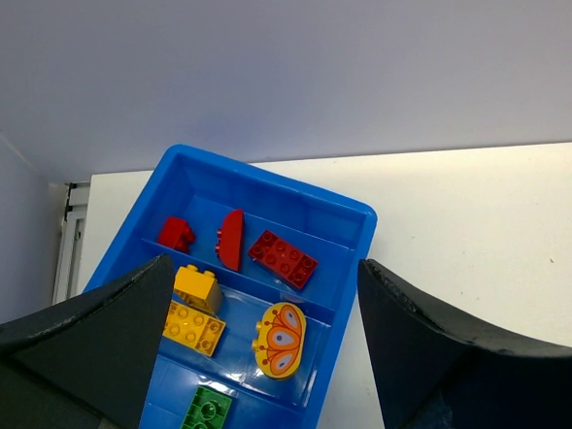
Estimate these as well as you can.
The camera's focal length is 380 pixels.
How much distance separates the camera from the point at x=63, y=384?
3.0 in.

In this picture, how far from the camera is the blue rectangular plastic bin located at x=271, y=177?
13.3 in.

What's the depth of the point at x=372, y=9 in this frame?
11.3 in.

